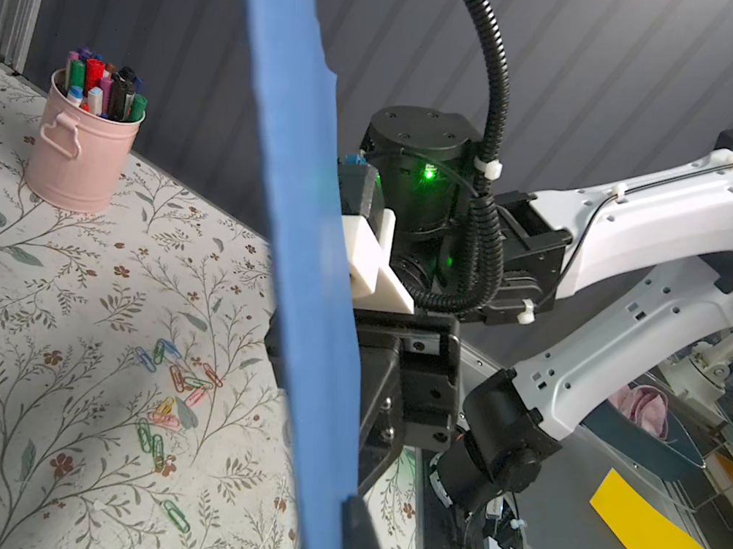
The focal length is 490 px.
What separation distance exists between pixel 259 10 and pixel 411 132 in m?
0.245

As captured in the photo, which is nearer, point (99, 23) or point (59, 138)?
point (59, 138)

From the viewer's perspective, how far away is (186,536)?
37.1 centimetres

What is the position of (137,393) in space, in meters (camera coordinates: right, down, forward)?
(-0.202, 0.096, 0.424)

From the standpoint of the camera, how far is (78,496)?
34.4cm

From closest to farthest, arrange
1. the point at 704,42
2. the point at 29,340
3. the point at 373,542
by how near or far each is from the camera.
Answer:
1. the point at 373,542
2. the point at 29,340
3. the point at 704,42

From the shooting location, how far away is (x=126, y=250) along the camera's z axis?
0.531 metres

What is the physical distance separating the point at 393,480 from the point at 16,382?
364 mm

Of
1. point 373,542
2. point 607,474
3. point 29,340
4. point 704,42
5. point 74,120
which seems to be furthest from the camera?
point 607,474

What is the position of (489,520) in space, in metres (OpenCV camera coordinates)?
(0.136, 0.260, 0.589)

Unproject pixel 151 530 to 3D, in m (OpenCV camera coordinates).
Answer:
(-0.158, 0.173, 0.359)

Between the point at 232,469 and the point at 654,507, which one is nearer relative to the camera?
the point at 232,469

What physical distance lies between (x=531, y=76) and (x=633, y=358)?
0.367 m

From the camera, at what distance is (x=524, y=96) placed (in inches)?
26.20

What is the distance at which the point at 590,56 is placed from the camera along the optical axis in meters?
0.638

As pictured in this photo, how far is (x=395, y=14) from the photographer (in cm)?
62.7

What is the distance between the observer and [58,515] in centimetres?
32.8

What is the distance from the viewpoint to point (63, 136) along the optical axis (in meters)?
0.470

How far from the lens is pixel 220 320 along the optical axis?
1.797 feet

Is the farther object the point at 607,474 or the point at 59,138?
the point at 607,474

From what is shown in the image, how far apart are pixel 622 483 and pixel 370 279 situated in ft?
2.628

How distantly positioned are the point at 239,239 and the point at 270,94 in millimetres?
641

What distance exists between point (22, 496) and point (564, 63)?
2.312 ft
